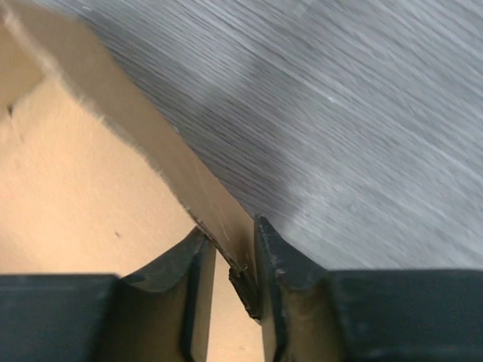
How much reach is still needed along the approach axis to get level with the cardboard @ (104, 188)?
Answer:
Around 2.4 centimeters.
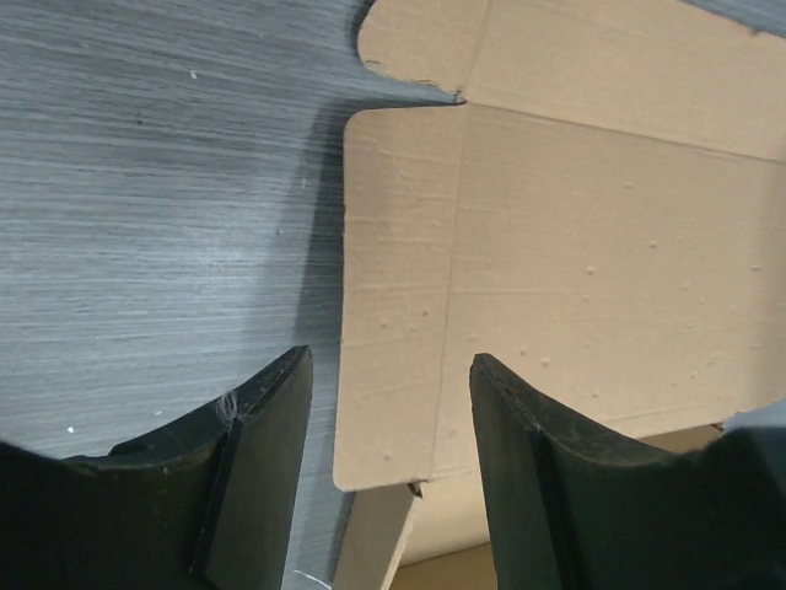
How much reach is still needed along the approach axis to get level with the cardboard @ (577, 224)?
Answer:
Around 11.5 centimeters.
